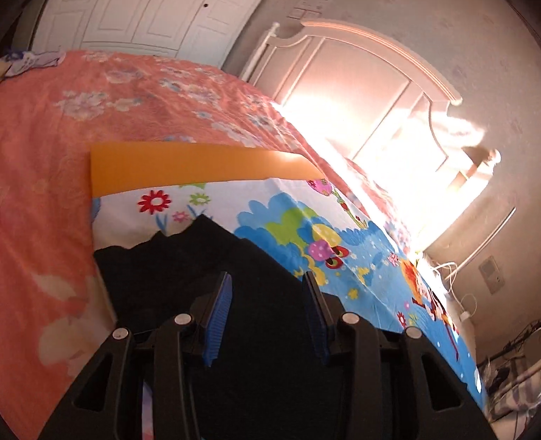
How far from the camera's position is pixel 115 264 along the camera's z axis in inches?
5.91

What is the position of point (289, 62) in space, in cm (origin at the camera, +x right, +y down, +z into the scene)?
(12.2, -97.2, 108.0)

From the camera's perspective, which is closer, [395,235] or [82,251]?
[82,251]

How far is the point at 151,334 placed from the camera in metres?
0.070

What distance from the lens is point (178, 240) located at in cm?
19.9

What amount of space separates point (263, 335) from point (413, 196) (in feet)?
2.907

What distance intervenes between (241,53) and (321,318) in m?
1.949

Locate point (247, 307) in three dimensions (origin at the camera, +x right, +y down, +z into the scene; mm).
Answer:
(-21, 79, 185)

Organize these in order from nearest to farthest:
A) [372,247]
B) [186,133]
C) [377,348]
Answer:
[377,348] < [186,133] < [372,247]

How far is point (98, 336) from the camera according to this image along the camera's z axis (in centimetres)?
12.0

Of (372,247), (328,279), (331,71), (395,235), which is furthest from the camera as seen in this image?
(331,71)

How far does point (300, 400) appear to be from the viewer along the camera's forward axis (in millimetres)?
143

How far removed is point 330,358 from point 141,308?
141mm

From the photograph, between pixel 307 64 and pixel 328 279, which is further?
pixel 307 64

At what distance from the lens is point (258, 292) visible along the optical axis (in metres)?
0.197

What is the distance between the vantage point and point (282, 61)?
111.3 centimetres

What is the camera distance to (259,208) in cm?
34.7

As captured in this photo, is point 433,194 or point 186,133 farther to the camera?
point 433,194

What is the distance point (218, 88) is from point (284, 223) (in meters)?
0.828

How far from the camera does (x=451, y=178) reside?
64.8 cm

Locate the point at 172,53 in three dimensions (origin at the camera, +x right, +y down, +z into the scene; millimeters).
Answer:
(-758, -1312, 1201)

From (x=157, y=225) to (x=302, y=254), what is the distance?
21.1 centimetres

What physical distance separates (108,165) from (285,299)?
0.291 meters
